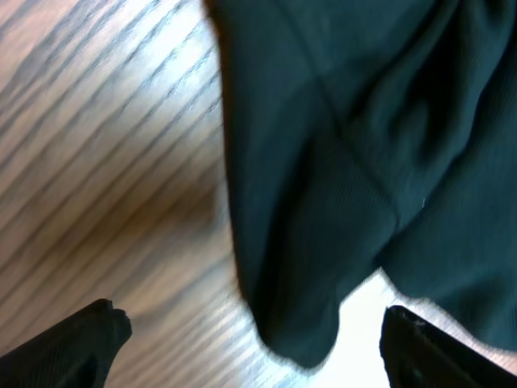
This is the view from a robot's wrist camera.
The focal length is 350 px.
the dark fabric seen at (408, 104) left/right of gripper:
right
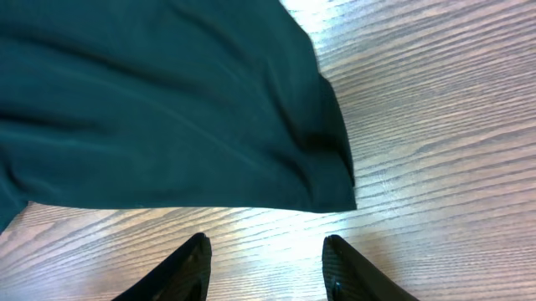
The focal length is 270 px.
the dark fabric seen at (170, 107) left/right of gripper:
left
